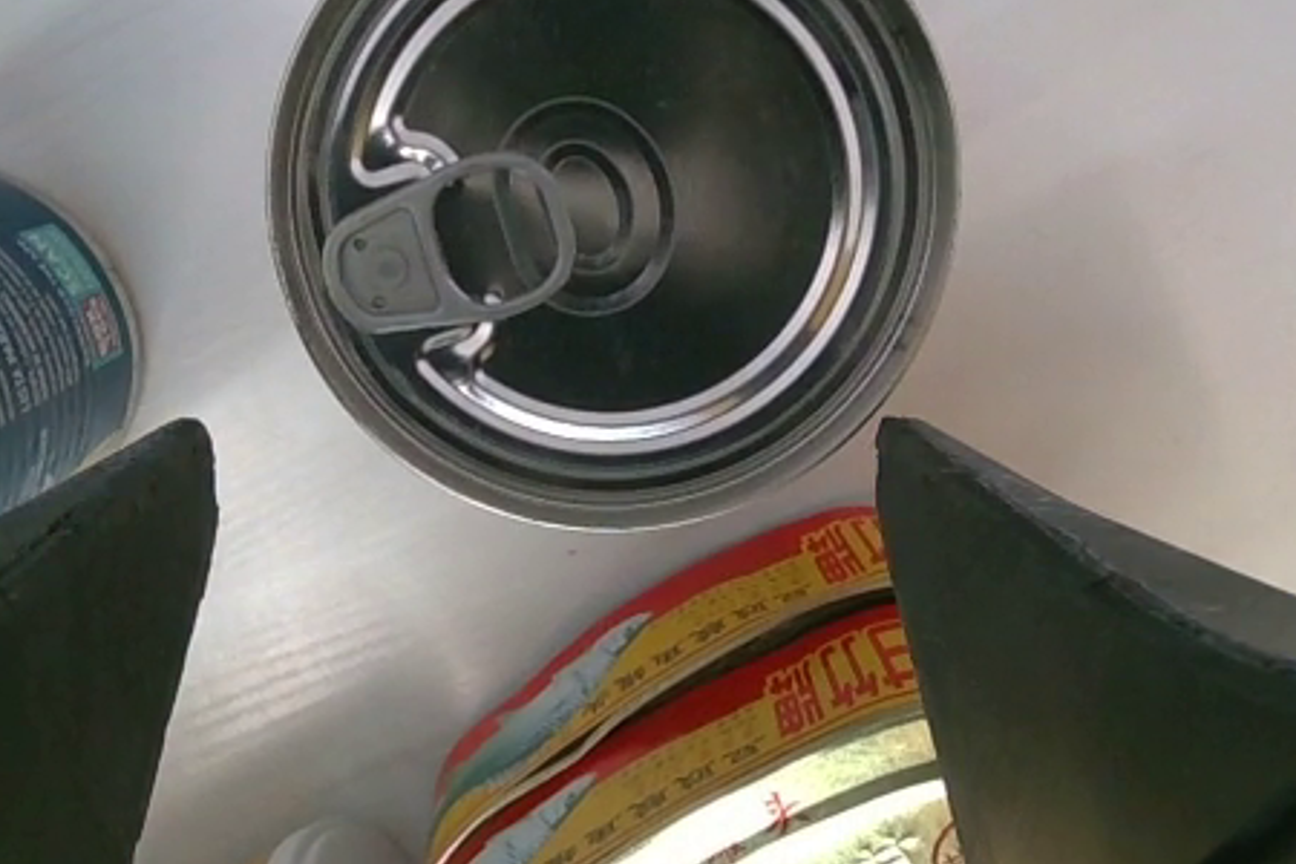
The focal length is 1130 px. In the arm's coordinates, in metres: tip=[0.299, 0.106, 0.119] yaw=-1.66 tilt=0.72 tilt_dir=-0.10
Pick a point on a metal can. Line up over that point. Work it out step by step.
Metal can: pixel (617, 182)
Going straight down, the gripper lands at: (542, 452)
Error right in the picture ≈ 0.010 m
Error up in the picture ≈ 0.035 m
Picture right, in the arm's axes = (cos(yaw), sin(yaw)) = (cos(-1.66), sin(-1.66)) = (-0.089, -0.996)
Picture up, in the arm's axes = (-sin(yaw), cos(yaw)) = (0.996, -0.089)
Move = error right · picture right + error up · picture up = 0.010 · (-0.089, -0.996) + 0.035 · (0.996, -0.089) = (0.034, -0.013) m
Goal = tip + move = (0.299, 0.106) + (0.034, -0.013) = (0.333, 0.093) m
Distance to move = √(0.034² + (-0.013)²) = 0.036 m
Lined up before the move (within 0.02 m)? 0.036 ≥ 0.02, so no
